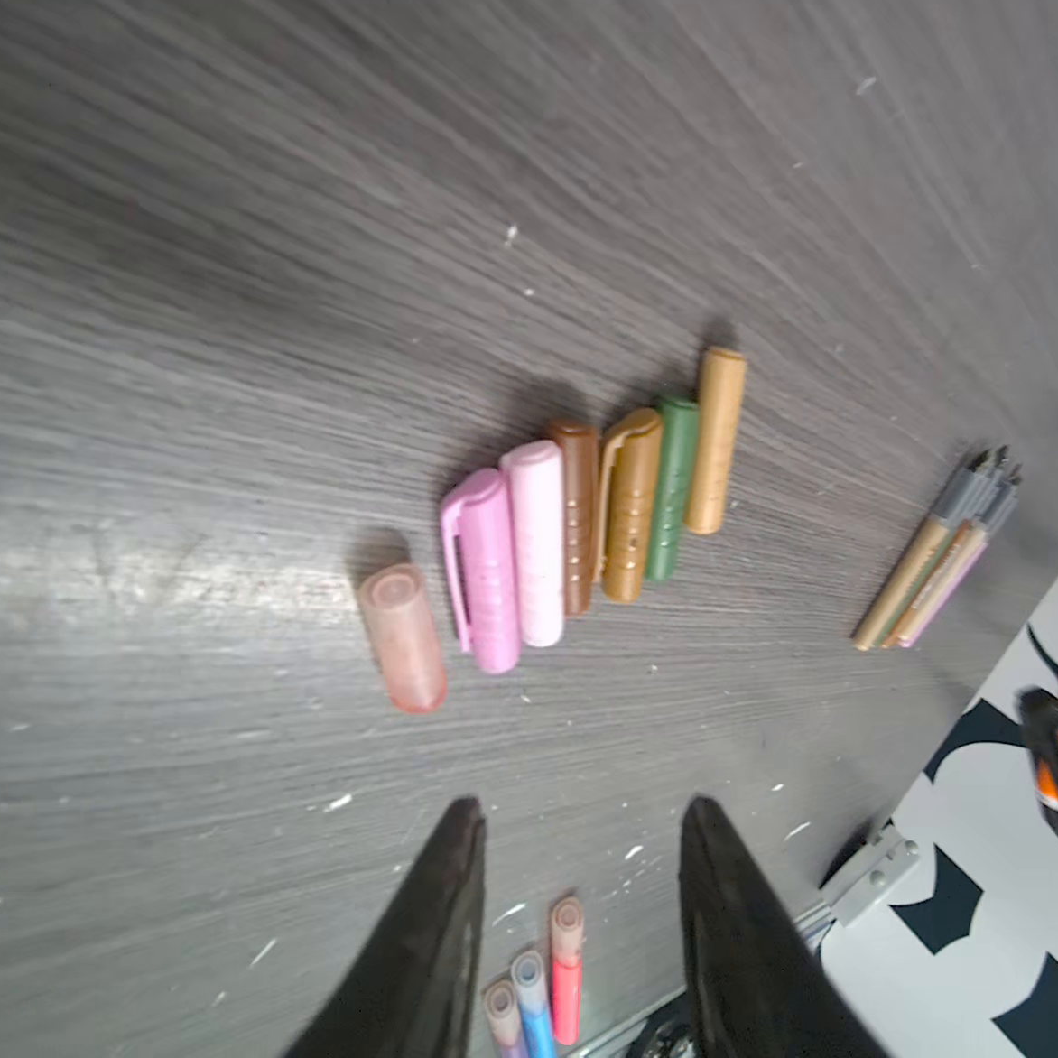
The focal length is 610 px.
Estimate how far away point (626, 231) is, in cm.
14.5
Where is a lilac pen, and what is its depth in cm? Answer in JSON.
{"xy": [476, 506], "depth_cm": 14.3}
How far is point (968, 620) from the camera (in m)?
0.493
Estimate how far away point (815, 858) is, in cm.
56.8
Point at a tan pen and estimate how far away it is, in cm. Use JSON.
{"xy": [632, 439], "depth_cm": 16.3}
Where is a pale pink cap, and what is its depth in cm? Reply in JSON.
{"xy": [391, 597], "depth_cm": 14.3}
